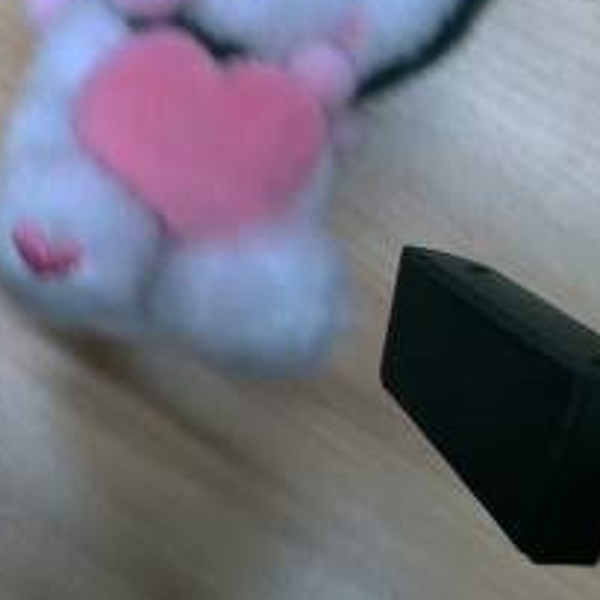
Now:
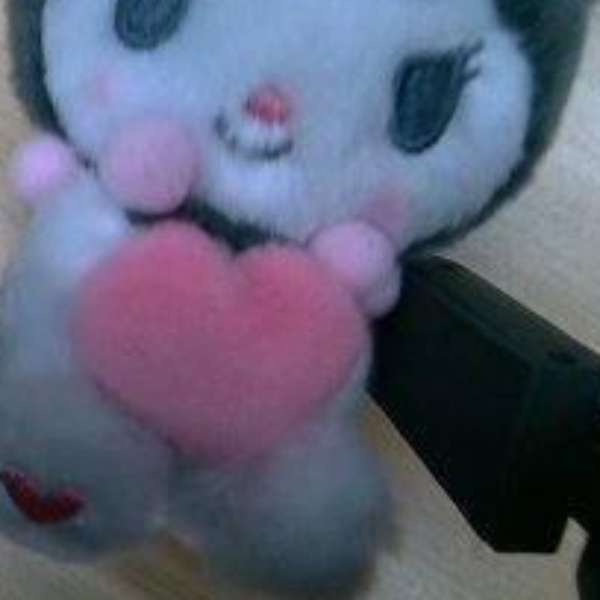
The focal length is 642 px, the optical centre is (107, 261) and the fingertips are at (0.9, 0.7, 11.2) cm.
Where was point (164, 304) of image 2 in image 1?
[158, 87]
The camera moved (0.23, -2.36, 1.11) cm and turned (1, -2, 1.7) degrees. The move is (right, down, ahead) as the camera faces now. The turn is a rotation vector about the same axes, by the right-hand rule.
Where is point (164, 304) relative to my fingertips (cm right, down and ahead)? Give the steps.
Same point in image 1: (158, 87)
Lens distortion: small
Without the rotation = (158, 87) rotated by (-1, 2, -1.7) degrees = (175, 97)
Disparity in y = 97 − 304 = -207 px
Pixels from centre = 97 − 261 = -164 px
Depth = (focal length × move down − pixels from centre × move ahead) ÷ disparity = (642 × (-2.36) − (-164) × 1.11) ÷ (-207) = (-1515.12 − (-182.04)) ÷ (-207) = -1333.08 ÷ (-207) = 6.4 cm
Right of the camera = (x − centre x) × depth ÷ focal length = (164 − 107) × 6.4 ÷ 642 = 0.6 cm
Down from the camera = (y − centre y) × depth ÷ focal length = (304 − 261) × 6.4 ÷ 642 = 0.4 cm
Offset = (right, down, depth) − fingertips = (0.6, 0.4, 6.4) − (0.9, 0.7, 11.2) = (-0.3, -0.3, -4.8) cm
Between the fingers? maybe
